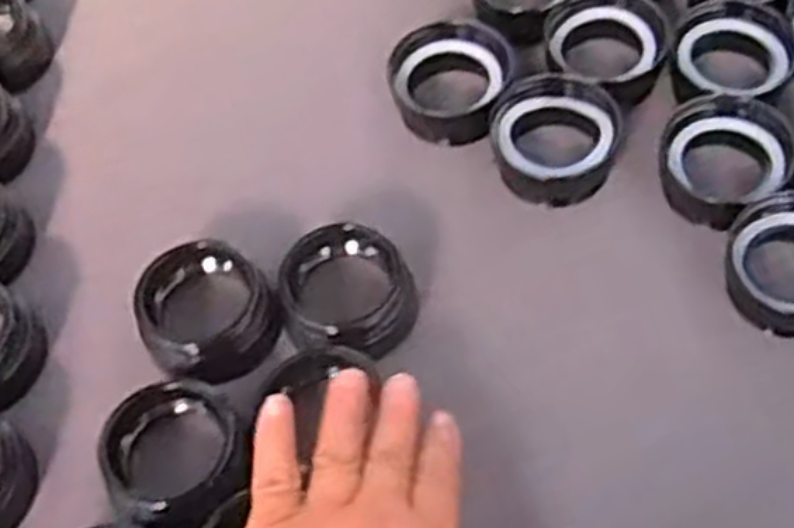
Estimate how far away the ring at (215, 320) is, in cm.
49.9
